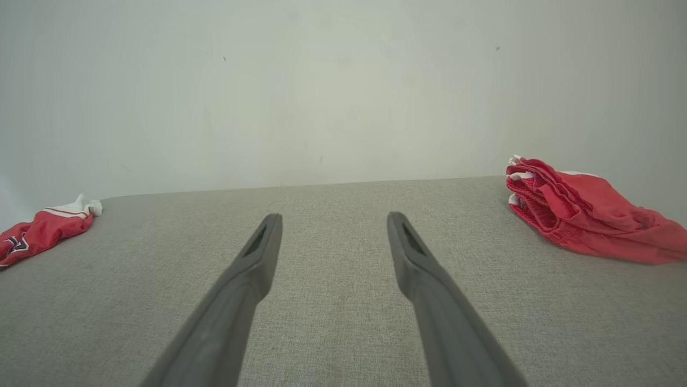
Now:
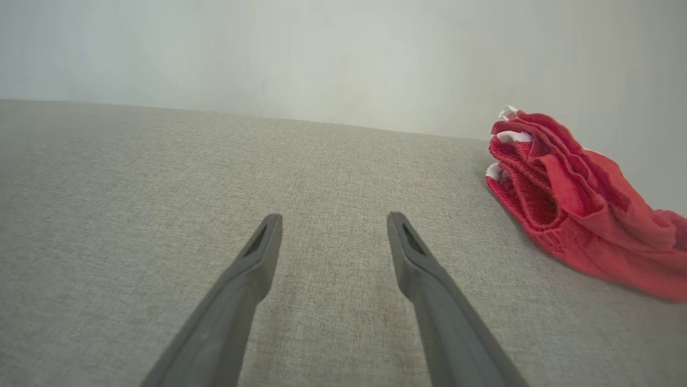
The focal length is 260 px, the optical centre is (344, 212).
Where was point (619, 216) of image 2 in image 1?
[590, 215]
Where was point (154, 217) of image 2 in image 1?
[315, 255]
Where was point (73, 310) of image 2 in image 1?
[300, 303]
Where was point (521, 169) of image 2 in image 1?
[530, 195]
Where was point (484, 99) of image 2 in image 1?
[497, 142]
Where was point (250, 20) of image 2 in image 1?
[312, 118]
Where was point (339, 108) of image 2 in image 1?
[382, 167]
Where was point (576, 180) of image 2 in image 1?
[562, 198]
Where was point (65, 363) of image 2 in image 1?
[310, 326]
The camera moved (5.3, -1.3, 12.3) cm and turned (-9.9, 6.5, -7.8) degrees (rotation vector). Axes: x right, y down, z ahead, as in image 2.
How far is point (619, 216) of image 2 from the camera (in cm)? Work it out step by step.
In image 1: (590, 215)
Lens distortion: too large to triangulate
Estimated depth ≈ 13.3 cm
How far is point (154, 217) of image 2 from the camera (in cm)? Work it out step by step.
In image 1: (315, 255)
Lens distortion: small
Without the rotation = (315, 255) rotated by (9.9, -6.5, 7.8) degrees = (283, 204)
Parallax in x = 283 - 154 = 129 px
Pixels from centre = 283 - 344 = -61 px
Depth = (focal length · move right - pixels from centre · move ahead) / parallax = (260 · 5.3 - (-61) · 12.3) / 129 = (1378 - (-750.3)) / 129 = 2128.3 / 129 = 16.5 cm
